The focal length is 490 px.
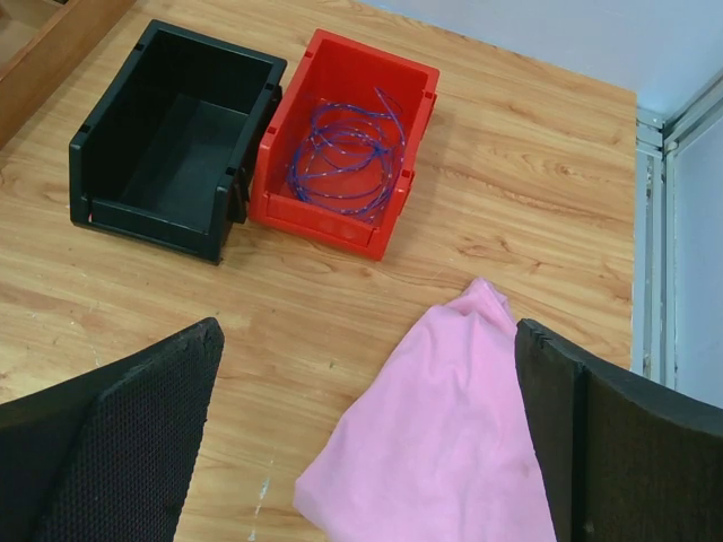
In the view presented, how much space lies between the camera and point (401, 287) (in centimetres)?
43.9

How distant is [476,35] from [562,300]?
336mm

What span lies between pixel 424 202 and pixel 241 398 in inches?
9.67

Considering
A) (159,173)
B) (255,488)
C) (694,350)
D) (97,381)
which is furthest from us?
(694,350)

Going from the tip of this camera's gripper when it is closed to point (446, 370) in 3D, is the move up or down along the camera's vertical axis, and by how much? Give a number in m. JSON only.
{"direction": "down", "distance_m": 0.061}

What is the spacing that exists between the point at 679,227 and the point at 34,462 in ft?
2.11

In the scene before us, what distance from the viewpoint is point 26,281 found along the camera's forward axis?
0.40 meters

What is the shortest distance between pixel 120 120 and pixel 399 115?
25.4 cm

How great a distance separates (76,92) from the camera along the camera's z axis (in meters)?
0.47

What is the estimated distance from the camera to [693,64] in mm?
526

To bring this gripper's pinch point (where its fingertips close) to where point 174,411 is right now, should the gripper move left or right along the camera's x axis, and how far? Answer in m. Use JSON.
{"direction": "left", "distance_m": 0.047}

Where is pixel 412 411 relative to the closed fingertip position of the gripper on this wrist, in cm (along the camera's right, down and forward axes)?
(3.7, 8.9, 22.1)

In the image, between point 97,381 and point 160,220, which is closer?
point 97,381

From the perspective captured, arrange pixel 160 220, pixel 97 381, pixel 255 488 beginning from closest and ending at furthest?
pixel 97 381
pixel 255 488
pixel 160 220

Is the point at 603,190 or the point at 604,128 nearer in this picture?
the point at 603,190

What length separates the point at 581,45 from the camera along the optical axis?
545 mm

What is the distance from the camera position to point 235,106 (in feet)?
1.56

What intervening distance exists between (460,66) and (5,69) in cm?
43.9

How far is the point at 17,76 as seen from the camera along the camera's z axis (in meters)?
0.43

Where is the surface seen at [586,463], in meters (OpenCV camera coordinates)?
(0.045, 0.039, 0.095)

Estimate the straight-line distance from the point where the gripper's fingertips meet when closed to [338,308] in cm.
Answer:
27.6

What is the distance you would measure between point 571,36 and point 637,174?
6.94 inches

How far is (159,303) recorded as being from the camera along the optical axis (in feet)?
1.34

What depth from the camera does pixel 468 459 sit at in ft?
1.19

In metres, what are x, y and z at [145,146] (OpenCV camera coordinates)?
(-0.197, -0.114, 0.453)

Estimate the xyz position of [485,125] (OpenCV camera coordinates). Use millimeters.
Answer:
(136, -159, 524)
